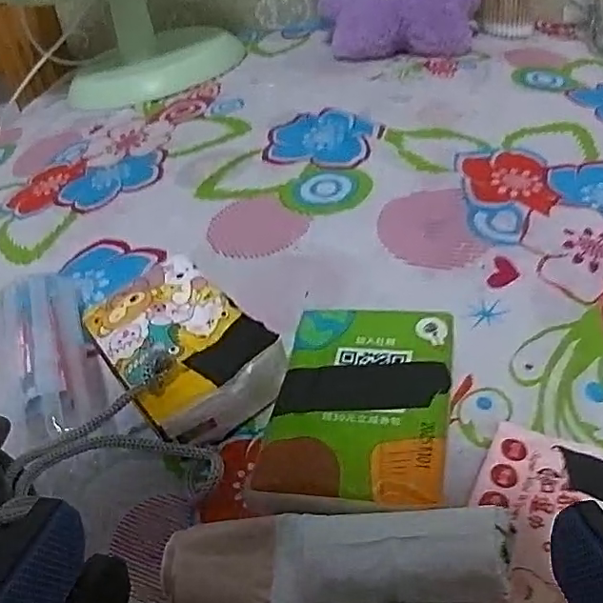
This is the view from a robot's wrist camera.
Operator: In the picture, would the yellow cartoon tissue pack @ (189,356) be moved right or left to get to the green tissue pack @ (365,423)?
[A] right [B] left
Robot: A
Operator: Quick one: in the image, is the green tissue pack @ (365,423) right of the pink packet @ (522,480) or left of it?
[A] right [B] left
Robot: B
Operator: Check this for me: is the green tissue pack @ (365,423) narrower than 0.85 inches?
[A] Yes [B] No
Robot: B
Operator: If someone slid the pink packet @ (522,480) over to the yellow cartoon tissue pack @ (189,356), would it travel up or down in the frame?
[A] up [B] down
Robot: A
